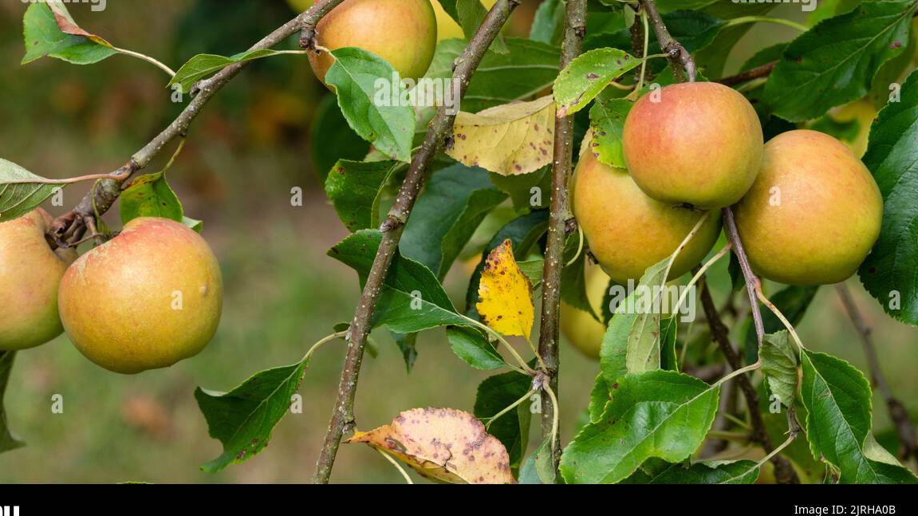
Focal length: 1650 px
* **real length of the yellow leaf at x=442, y=446:** 0.068 m
* **the cluster of apples at x=711, y=175 width:** 0.131 m
* **breadth of the green leaf at x=837, y=59:** 0.040 m
* **true width of the ripe apple at x=143, y=297:** 0.076 m
* **the green leaf at x=837, y=59 camera distance:** 0.794 m
* **the green leaf at x=837, y=59 actual length:** 0.086 m
